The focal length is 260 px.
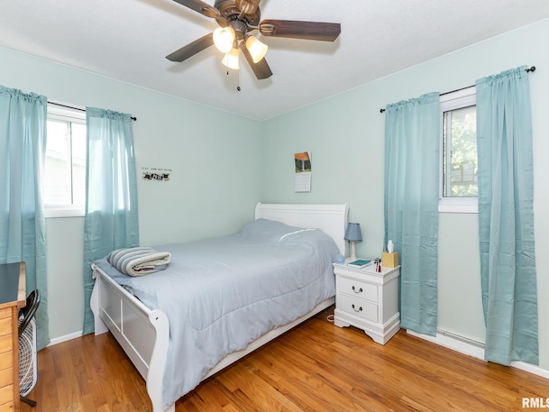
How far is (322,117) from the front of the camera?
318 cm

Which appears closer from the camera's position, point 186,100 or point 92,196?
point 92,196

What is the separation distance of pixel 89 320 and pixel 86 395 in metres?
0.95

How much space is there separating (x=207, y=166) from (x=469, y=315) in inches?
123

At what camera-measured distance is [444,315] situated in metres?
2.26

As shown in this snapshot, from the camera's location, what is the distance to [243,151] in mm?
3784

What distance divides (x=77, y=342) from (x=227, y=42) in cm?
277

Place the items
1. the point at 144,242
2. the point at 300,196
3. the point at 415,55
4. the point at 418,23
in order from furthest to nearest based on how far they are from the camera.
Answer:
the point at 300,196, the point at 144,242, the point at 415,55, the point at 418,23

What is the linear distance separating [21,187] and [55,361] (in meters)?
1.43

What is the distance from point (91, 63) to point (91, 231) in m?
1.52

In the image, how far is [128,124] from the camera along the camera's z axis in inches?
104

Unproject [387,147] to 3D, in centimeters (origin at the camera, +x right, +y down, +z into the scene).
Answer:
(112, -58, 256)

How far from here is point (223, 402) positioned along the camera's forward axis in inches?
63.7

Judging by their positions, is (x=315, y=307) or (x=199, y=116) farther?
(x=199, y=116)

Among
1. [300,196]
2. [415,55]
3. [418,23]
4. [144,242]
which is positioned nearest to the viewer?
[418,23]

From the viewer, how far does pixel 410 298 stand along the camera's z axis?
238 cm

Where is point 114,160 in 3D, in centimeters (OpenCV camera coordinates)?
(-158, -45, 256)

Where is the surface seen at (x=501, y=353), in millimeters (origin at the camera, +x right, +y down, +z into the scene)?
(1665, 1082, 1882)

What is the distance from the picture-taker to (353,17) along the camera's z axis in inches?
69.1

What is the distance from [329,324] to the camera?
263cm

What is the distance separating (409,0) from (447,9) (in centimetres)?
30

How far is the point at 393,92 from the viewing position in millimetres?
2564
